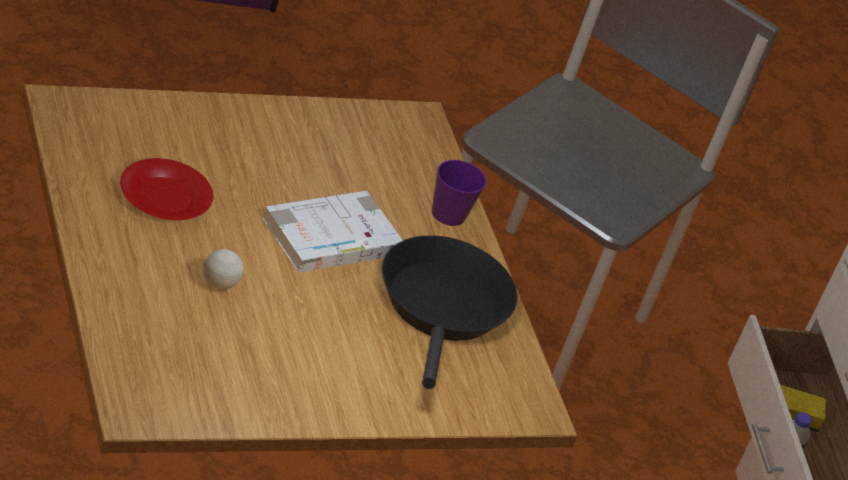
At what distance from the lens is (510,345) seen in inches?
161.01

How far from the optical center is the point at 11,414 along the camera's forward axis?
15.777ft

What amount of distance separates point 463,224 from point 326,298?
363 mm

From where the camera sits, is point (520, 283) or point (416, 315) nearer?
point (416, 315)

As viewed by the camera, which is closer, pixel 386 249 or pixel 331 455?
pixel 386 249

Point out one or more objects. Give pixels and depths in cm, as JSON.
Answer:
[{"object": "cup", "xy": [456, 191], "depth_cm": 422.5}, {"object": "book", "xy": [331, 230], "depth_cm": 414.9}]

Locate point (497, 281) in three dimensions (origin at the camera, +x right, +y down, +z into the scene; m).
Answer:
(0.127, 0.072, 4.169)

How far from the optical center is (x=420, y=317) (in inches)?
160.52

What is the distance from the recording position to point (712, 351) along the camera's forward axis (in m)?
5.531

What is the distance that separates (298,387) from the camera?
12.718 ft

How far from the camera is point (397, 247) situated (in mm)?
4141

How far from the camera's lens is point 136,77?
226.02 inches

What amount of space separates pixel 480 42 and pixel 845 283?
170.5 centimetres

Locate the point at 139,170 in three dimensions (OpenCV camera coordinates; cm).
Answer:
(-49.2, -12.0, 416.3)

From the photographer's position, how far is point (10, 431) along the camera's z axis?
4.773m

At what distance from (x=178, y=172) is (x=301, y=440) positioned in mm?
631

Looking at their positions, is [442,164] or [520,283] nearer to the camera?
[442,164]

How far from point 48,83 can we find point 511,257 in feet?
3.794
